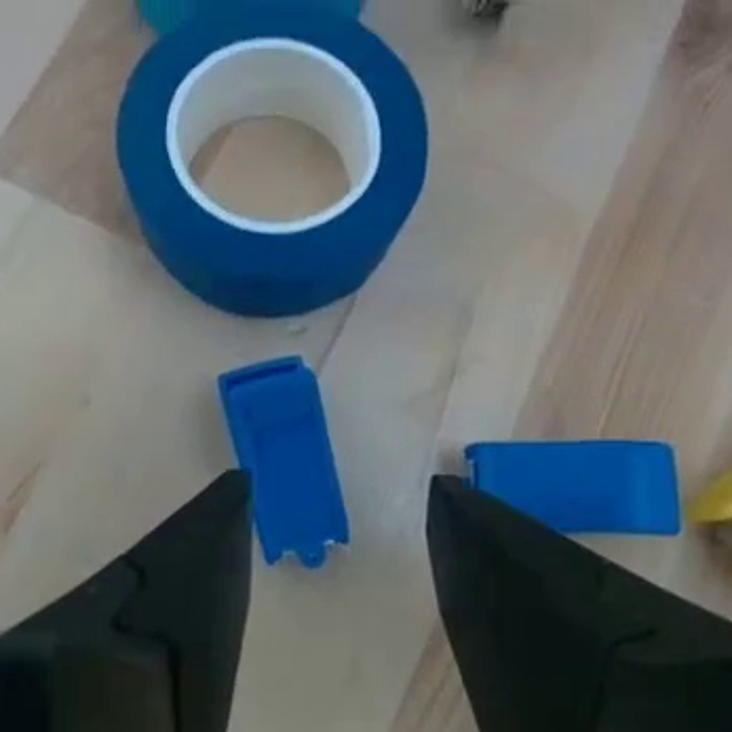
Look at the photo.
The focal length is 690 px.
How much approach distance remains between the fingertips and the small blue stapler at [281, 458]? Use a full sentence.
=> Looking down the gripper's axis, the fingertips are behind the small blue stapler at [281, 458] by 0.7in.
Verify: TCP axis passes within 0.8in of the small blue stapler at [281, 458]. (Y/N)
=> Y
